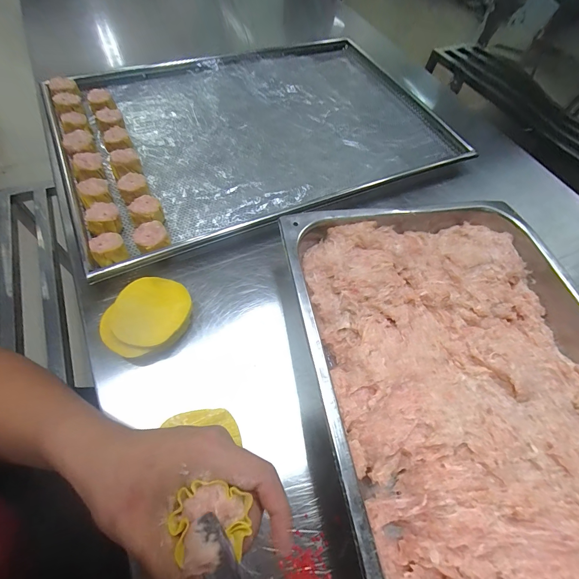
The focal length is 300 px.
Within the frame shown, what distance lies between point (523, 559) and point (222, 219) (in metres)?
0.450

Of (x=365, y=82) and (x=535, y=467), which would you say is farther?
(x=365, y=82)

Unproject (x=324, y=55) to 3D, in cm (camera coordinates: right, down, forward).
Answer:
(7.5, -50.7, 65.5)

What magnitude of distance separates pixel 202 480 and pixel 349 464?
109mm

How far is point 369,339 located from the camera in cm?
30.6

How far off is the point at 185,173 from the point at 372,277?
327 millimetres

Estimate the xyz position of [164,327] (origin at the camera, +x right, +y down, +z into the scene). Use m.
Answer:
(-0.129, 0.039, 0.313)

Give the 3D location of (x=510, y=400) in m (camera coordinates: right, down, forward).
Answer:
(0.213, 0.107, 0.291)

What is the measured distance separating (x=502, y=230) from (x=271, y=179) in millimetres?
328

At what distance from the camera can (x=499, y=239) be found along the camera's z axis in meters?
0.378

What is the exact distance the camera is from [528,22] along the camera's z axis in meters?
1.284

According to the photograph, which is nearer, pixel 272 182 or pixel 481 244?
pixel 481 244

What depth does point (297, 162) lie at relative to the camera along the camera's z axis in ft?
1.604

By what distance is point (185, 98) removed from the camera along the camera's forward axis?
1.823ft

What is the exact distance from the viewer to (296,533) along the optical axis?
0.265 m

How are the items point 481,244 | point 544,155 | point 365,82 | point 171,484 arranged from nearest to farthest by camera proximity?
point 171,484 < point 481,244 < point 365,82 < point 544,155

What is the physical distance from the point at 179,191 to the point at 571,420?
0.532 metres

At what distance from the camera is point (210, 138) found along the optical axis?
51.2 cm

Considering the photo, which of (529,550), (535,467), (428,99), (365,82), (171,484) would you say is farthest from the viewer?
(428,99)

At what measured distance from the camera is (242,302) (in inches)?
14.33

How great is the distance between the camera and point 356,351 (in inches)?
11.91

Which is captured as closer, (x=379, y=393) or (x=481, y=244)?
(x=379, y=393)

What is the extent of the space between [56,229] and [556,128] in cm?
156.7
